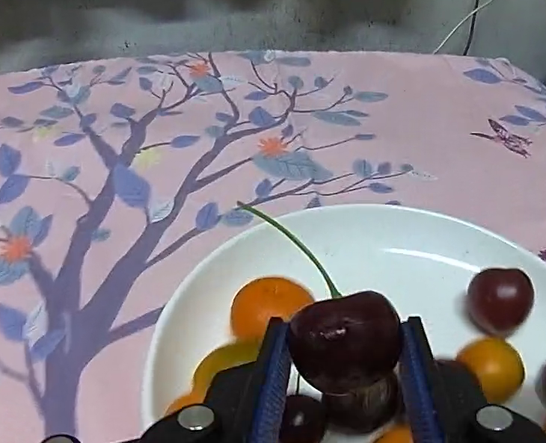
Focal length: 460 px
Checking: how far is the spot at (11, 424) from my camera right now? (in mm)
198 mm
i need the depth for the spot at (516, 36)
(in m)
1.053 m
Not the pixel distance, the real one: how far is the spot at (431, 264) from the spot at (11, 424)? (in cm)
27.2 cm
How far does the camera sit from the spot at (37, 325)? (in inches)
9.8 in
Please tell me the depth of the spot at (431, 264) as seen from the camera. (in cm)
28.7 cm
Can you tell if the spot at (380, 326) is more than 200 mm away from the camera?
Nope
